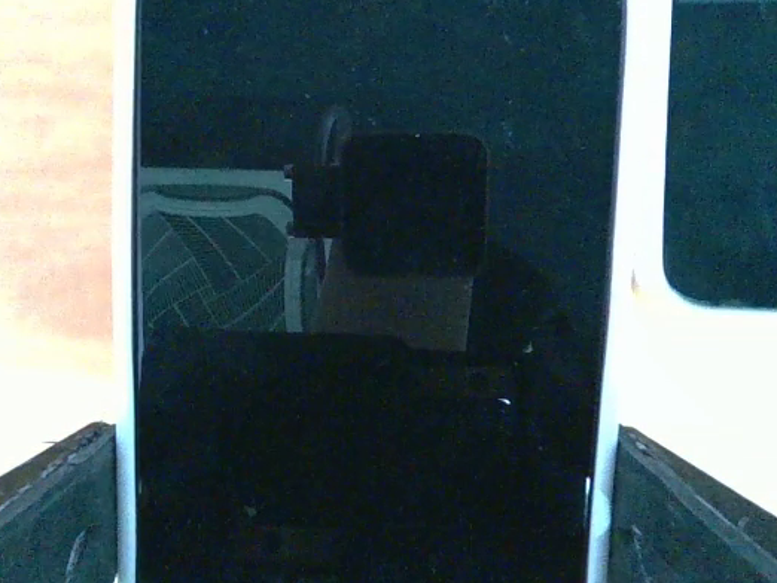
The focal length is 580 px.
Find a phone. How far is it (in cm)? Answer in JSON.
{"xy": [372, 107], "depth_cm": 8.7}
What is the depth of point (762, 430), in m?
0.150
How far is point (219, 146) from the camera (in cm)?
8.8
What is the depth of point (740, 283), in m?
0.139
